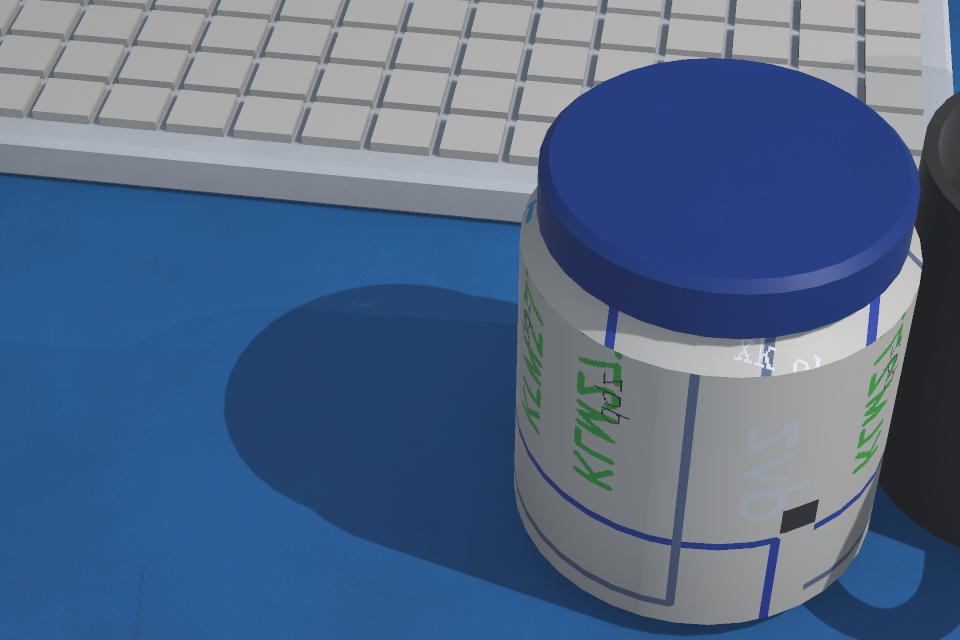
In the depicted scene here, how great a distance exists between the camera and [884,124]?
38.6 centimetres

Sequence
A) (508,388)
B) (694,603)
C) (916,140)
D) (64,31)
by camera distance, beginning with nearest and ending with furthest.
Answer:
1. (694,603)
2. (508,388)
3. (916,140)
4. (64,31)

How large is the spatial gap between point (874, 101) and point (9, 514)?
0.260 metres

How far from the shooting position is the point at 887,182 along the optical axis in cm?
37.2

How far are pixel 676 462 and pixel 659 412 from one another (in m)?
0.013

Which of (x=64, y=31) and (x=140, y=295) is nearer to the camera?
(x=140, y=295)

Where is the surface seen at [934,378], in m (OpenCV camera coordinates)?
(0.098, 0.013, 0.412)

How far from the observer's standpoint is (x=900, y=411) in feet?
1.407

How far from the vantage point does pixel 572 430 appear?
0.388 meters

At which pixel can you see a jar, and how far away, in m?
(711, 336), 0.358 m

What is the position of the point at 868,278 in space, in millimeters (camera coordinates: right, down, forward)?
(73, -8, 359)

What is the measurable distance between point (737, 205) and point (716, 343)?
2.7cm

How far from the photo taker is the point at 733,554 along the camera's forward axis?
394mm

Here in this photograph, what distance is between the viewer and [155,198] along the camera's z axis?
1.726ft

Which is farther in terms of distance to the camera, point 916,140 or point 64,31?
point 64,31

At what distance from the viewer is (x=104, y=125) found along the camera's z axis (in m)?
0.527

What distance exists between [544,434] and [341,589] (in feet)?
0.203

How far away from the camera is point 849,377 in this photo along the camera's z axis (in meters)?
0.369
